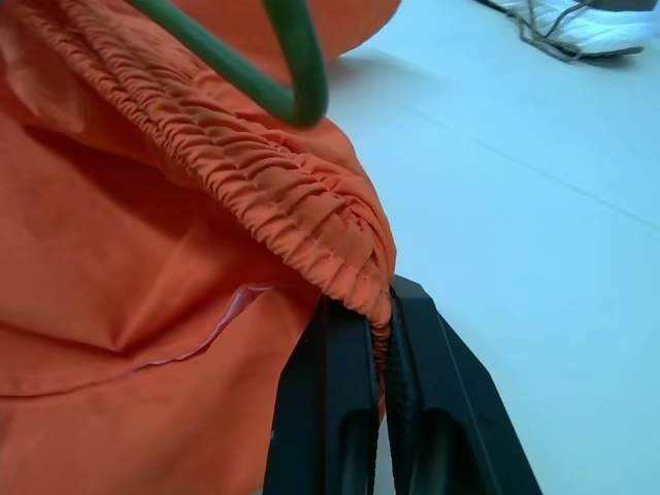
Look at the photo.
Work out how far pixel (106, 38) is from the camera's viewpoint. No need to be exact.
10 cm
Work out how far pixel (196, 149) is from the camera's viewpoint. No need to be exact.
8 cm
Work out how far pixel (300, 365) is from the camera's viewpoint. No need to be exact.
7 cm
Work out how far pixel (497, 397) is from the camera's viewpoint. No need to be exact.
6 cm
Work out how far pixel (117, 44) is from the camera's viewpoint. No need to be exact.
10 cm
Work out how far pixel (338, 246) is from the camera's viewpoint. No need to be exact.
8 cm
